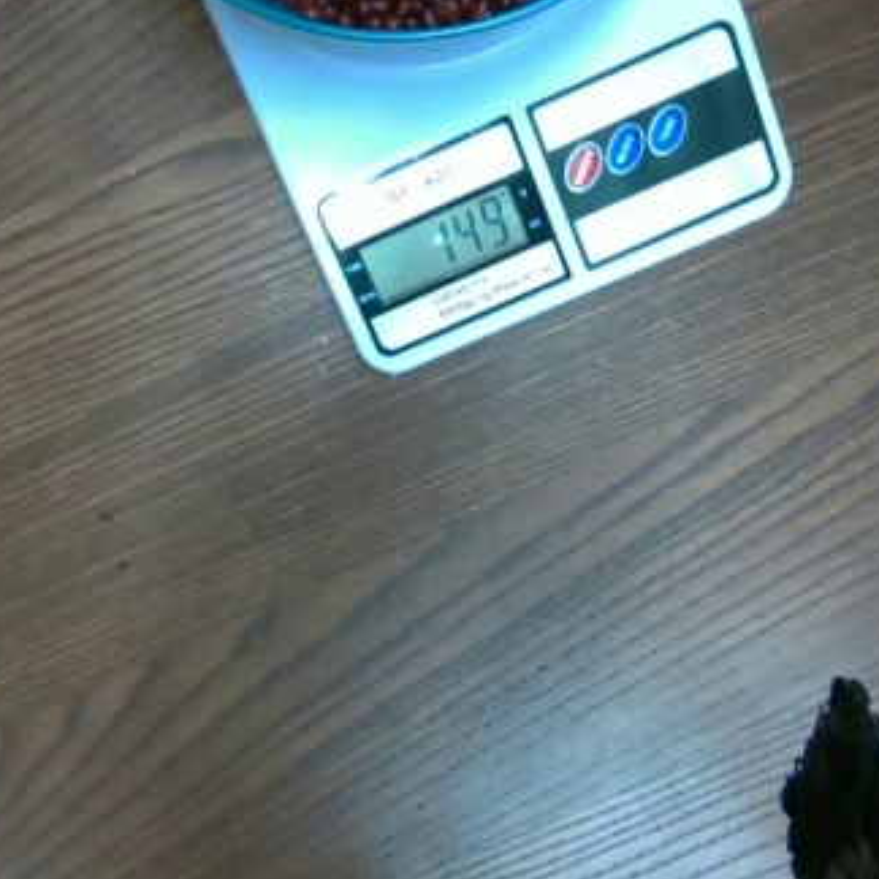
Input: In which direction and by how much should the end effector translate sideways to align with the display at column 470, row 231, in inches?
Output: right by 0.9
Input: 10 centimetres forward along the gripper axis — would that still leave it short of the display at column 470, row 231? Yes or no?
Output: Yes.
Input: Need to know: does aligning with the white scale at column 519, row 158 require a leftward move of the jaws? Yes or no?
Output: No.
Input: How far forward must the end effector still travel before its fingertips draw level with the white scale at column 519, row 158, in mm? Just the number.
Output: 222
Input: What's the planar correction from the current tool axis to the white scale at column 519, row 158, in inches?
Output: right by 1.5 and up by 1.1
